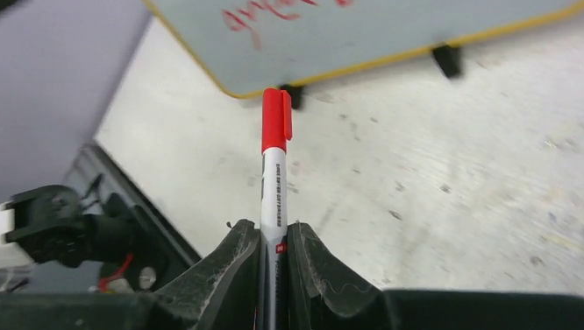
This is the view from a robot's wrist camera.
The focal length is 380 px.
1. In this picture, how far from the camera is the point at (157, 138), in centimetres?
The point at (157, 138) sits 58.0 cm from the camera.
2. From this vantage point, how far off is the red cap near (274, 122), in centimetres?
The camera sees the red cap near (274, 122) at a depth of 18.5 cm.
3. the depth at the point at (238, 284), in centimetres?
The point at (238, 284) sits 8.1 cm from the camera.
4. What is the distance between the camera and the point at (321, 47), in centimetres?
The distance between the lens and the point at (321, 47) is 35.6 cm.
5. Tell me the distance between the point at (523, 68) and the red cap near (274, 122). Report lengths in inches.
The distance from the point at (523, 68) to the red cap near (274, 122) is 8.6 in.
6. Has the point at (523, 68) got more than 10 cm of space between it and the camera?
Yep
